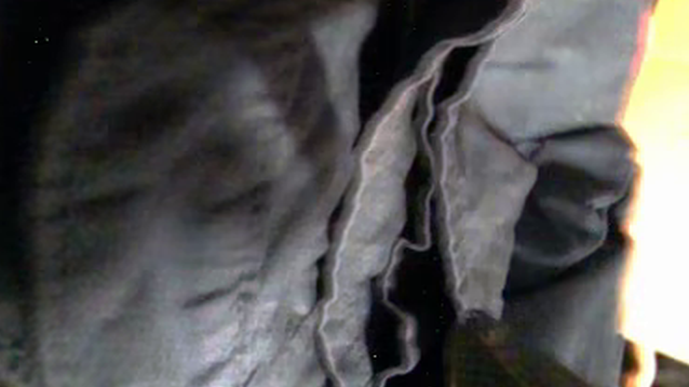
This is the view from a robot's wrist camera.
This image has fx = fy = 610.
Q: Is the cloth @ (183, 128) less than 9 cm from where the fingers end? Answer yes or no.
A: Yes.
